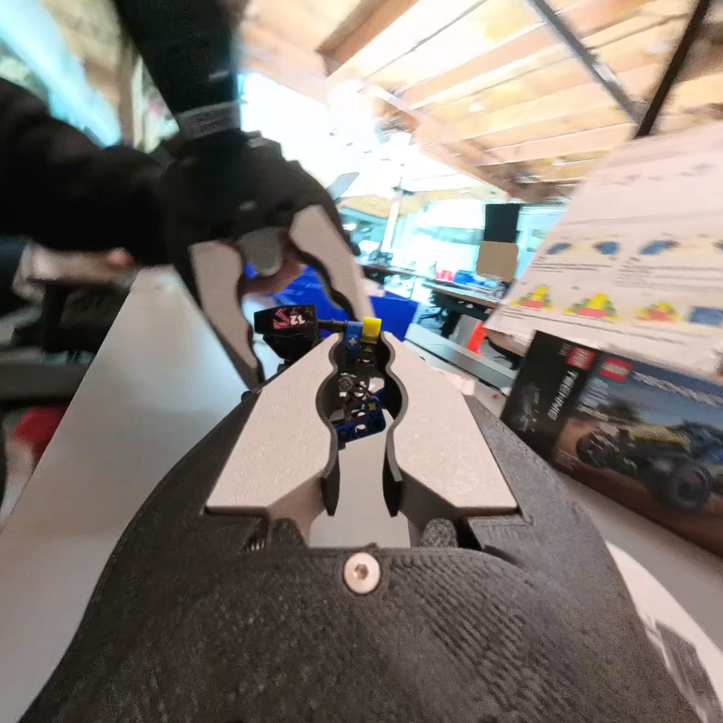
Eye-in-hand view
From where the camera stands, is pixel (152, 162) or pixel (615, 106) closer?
Pixel (152, 162)

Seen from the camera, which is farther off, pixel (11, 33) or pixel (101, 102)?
Pixel (101, 102)

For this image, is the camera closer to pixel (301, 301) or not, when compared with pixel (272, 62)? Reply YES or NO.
YES

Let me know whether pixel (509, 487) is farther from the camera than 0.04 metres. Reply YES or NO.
YES

